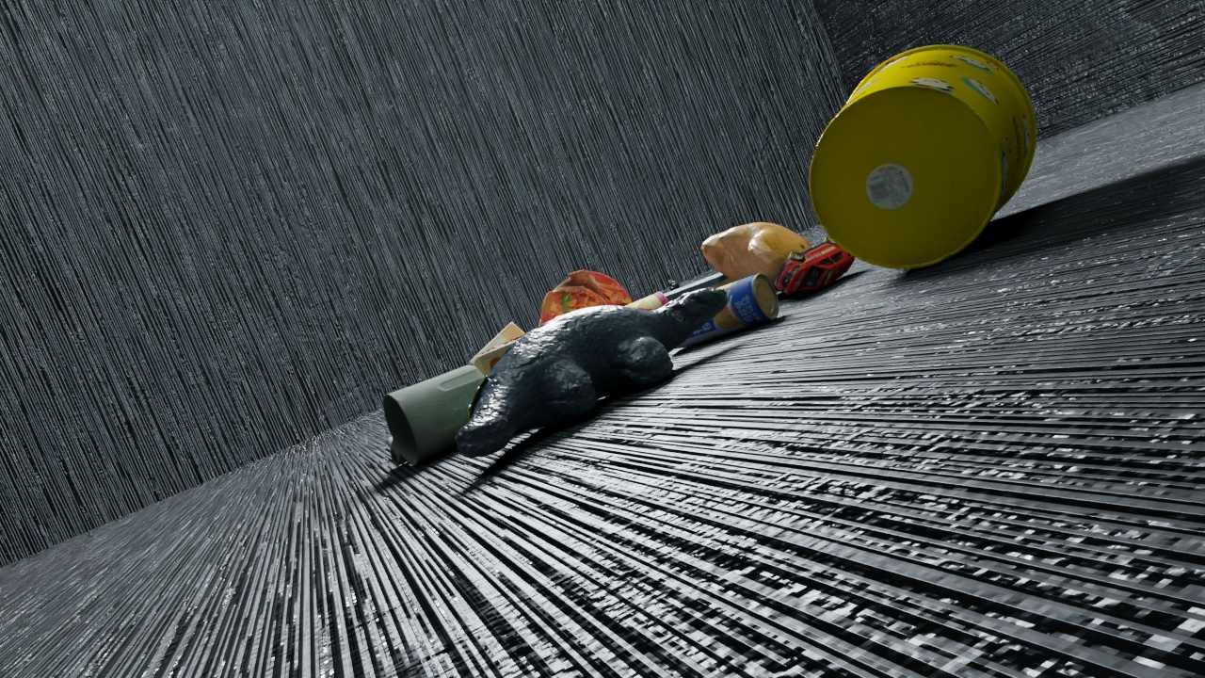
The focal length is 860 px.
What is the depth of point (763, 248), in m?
1.12
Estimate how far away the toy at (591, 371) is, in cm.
83.6
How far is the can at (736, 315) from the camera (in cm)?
98.5
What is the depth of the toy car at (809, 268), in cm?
107.3
